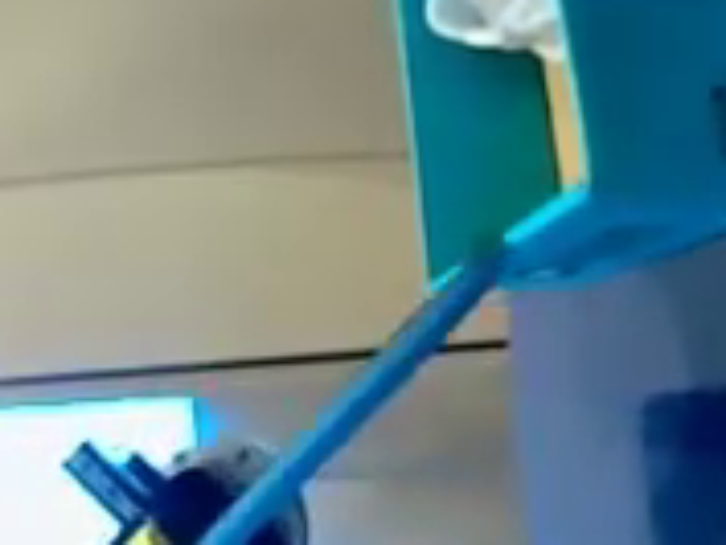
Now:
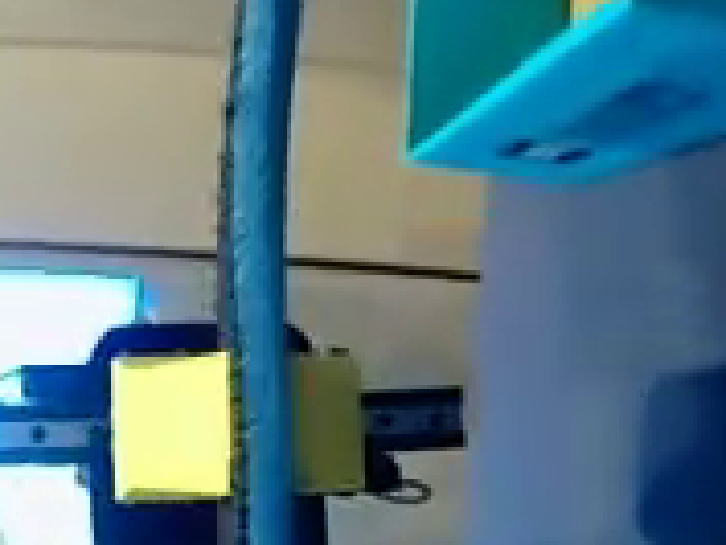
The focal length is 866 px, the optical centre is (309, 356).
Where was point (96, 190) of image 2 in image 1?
[135, 311]
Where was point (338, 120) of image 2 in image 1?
[361, 216]
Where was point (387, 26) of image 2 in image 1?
[385, 112]
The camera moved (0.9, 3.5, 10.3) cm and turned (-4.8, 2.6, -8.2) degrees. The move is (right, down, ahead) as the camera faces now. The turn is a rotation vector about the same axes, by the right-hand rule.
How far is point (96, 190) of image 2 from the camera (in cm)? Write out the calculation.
In image 1: (135, 311)
Lens distortion: too large to triangulate
Depth ≈ 190.5 cm
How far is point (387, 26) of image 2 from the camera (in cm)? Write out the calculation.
In image 1: (385, 112)
Lens distortion: too large to triangulate
Depth ≈ 219.1 cm
